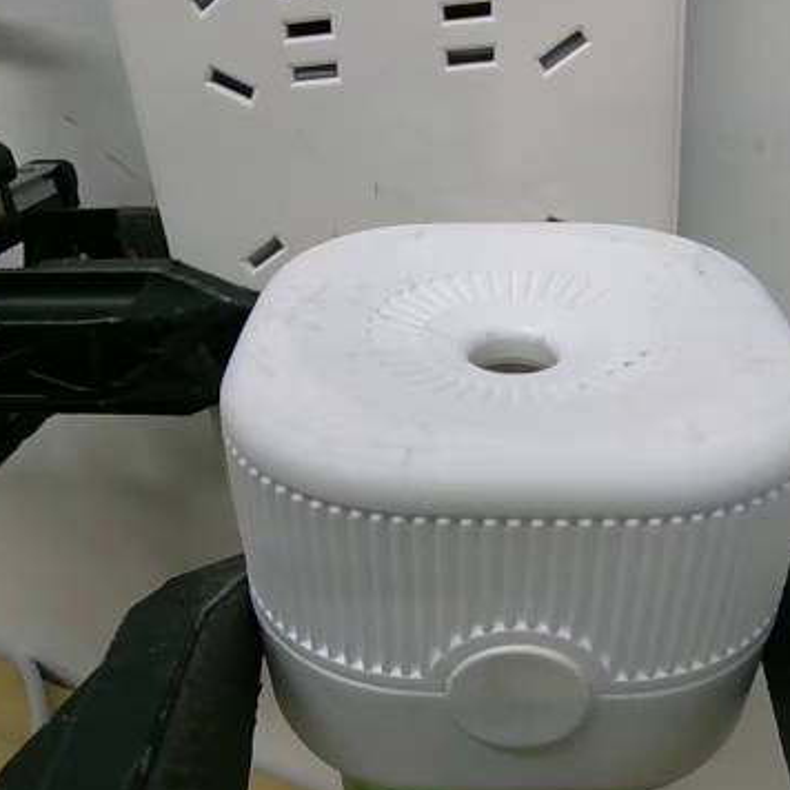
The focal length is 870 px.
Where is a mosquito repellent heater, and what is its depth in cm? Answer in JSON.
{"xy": [515, 471], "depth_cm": 7.0}
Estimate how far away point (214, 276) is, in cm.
15.4
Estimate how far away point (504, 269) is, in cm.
10.1
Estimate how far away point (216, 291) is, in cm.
15.1
